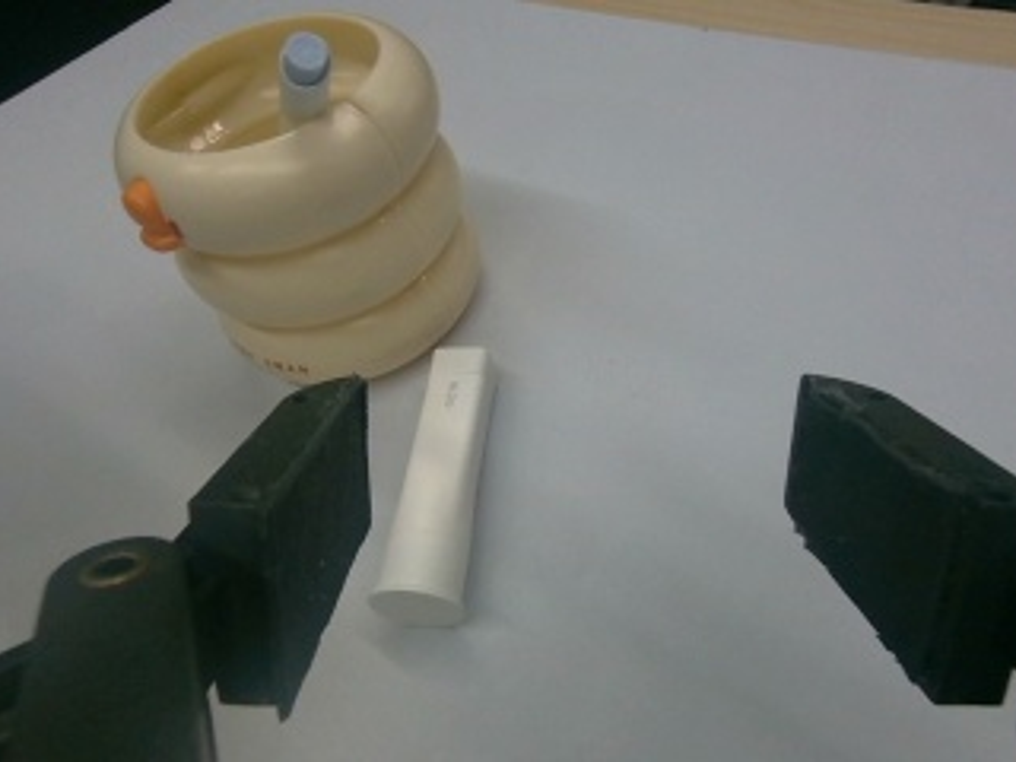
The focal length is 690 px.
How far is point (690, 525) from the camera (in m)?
0.20
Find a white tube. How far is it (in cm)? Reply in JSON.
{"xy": [439, 477], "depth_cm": 20.2}
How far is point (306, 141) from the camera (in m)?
0.18
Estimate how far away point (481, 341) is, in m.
0.26
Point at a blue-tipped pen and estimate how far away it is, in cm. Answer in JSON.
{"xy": [306, 71], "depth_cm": 16.9}
